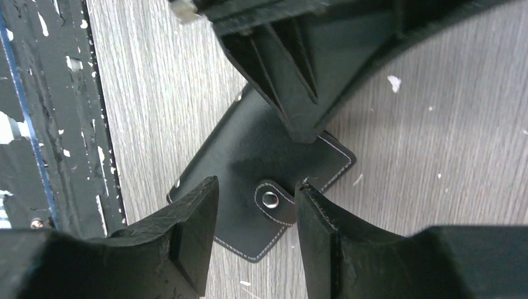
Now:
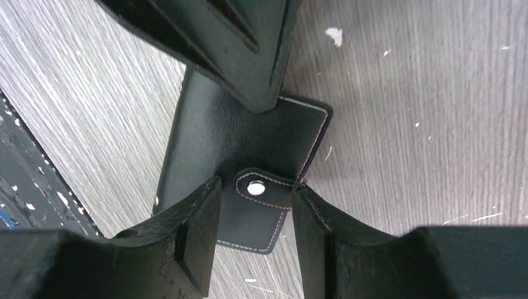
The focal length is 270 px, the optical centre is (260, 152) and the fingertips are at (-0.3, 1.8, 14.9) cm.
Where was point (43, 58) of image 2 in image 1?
[144, 28]
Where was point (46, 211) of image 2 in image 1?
[79, 162]
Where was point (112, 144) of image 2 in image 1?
[169, 117]
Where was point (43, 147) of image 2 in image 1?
[106, 102]
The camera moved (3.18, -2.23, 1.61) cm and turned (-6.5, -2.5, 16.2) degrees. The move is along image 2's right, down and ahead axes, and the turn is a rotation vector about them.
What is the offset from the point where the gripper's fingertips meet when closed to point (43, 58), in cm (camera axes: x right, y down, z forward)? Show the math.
Match in image 1: (144, 28)
Lens distortion: small
Corrected for the turn = (144, 28) rotated by (6.5, 2.5, -16.2) degrees = (117, 30)
Disparity in x = 117 - 43 = 74 px
Pixels from centre = 117 - 260 = -143 px
Depth = (focal length · move right - pixels from centre · move ahead) / disparity = (270 · 3.18 - (-143) · 1.61) / 74 = (858.6 - (-230.23)) / 74 = 1088.83 / 74 = 14.7 cm
Right of the camera ≈ -12.0 cm
Down from the camera ≈ -5.2 cm
Offset = (right, down, depth) - fingertips = (-12.0, -5.2, 14.7) - (-0.3, 1.8, 14.9) = (-11.7, -7.0, -0.2) cm
If I closed now, would that point be between the fingertips? no
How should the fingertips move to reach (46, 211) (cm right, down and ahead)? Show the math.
Match in image 1: (79, 162)
Lens distortion: small
Corrected for the turn = (79, 162) rotated by (6.5, 2.5, -16.2) degrees = (102, 179)
Disparity in x = 102 - 46 = 56 px
Pixels from centre = 102 - 260 = -158 px
Depth = (focal length · move right - pixels from centre · move ahead) / disparity = (270 · 3.18 - (-158) · 1.61) / 56 = (858.6 - (-254.38)) / 56 = 1112.98 / 56 = 19.9 cm
Right of the camera ≈ -16.0 cm
Down from the camera ≈ 4.4 cm
Offset = (right, down, depth) - fingertips = (-16.0, 4.4, 19.9) - (-0.3, 1.8, 14.9) = (-15.7, 2.6, 5.0) cm
If I closed now, would that point be between the fingertips? no
